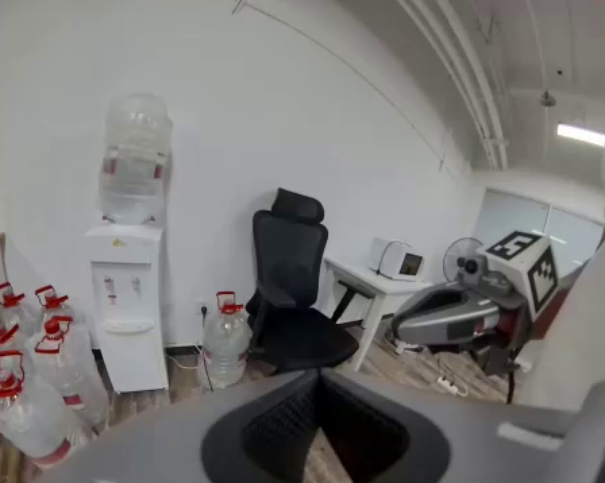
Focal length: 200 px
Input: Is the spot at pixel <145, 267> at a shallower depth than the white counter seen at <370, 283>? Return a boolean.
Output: True
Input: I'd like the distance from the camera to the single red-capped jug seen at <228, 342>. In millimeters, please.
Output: 935 millimeters, roughly.
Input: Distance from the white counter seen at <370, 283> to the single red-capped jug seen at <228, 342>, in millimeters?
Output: About 874 millimeters apart.
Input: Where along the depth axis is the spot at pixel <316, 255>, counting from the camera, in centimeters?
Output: Around 133.8 centimeters.
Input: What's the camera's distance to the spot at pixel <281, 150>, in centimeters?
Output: Estimated at 120.2 centimeters.
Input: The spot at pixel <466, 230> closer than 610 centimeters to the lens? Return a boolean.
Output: True
